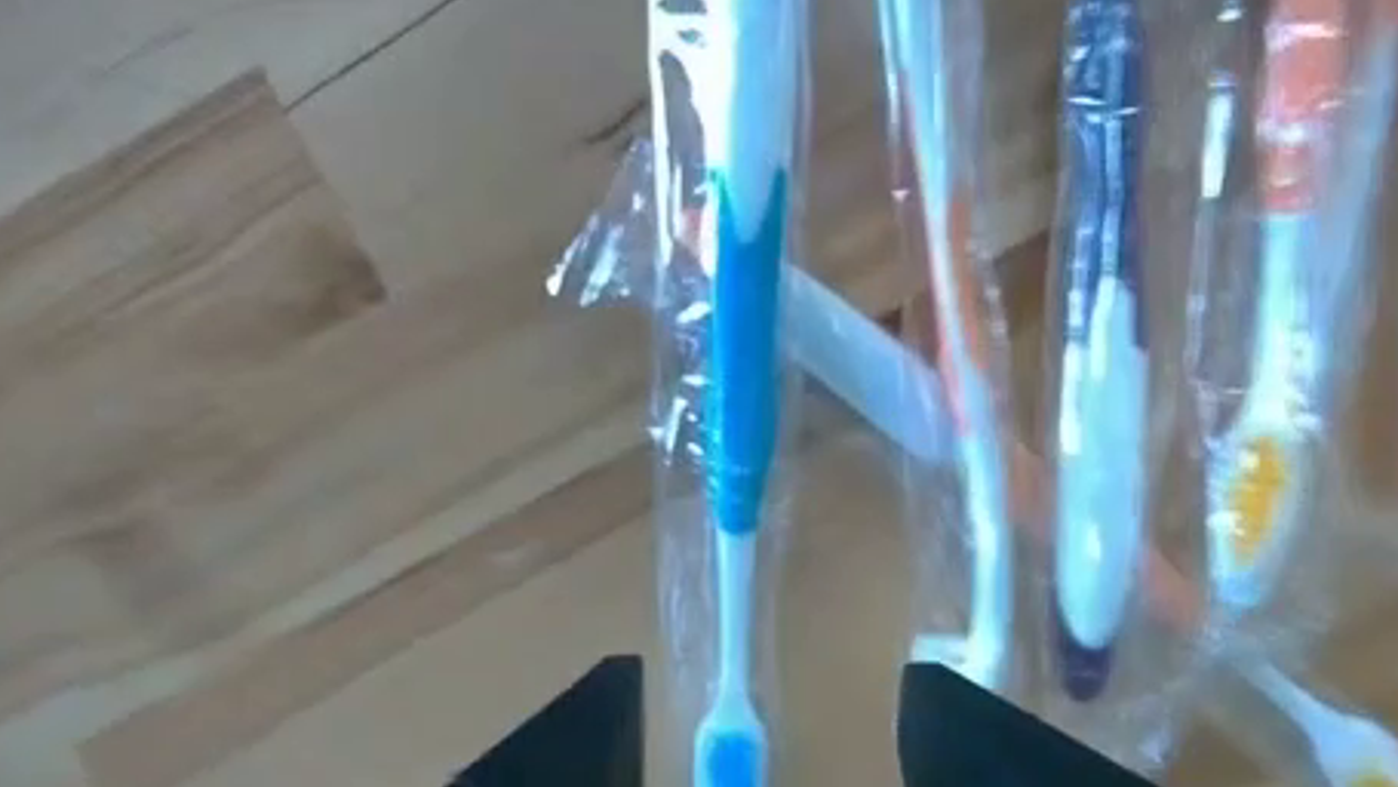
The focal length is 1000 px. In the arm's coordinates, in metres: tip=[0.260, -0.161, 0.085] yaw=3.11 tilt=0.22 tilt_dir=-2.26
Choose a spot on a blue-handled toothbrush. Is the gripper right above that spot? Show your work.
Blue-handled toothbrush: at (738, 438)
Spot straight below the gripper: (676, 570)
Error right in the picture ≈ 0.009 m
Error up in the picture ≈ 0.025 m
Picture right, in the arm's axes = (cos(yaw), sin(yaw)) = (cos(3.11), sin(3.11)) = (-1.000, 0.032)
Picture up, in the arm's axes = (-sin(yaw), cos(yaw)) = (-0.032, -1.000)
Move = error right × picture right + error up × picture up = 0.009 × (-1.000, 0.032) + 0.025 × (-0.032, -1.000) = (-0.010, -0.025) m
New position = tip + move = (0.260, -0.161) + (-0.010, -0.025) = (0.250, -0.186) m
Length of the move = √((-0.010)² + (-0.025)²) = 0.027 m
Lined up (within 0.02 m)? 0.027 ≥ 0.02, so no
